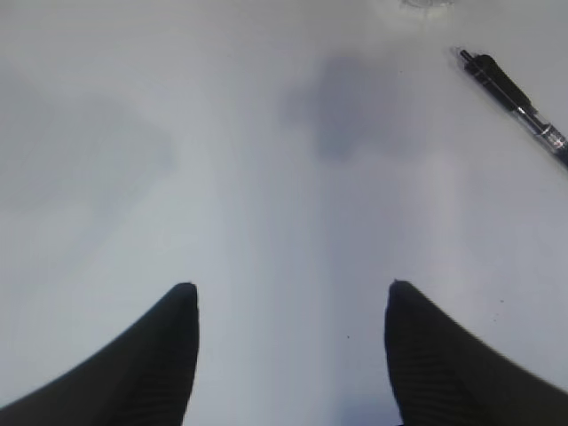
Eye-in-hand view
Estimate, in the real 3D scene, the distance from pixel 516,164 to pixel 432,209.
Approximately 6.5 centimeters.
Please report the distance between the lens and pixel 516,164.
Approximately 29.4 centimeters.
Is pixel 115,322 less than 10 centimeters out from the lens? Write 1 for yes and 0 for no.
0
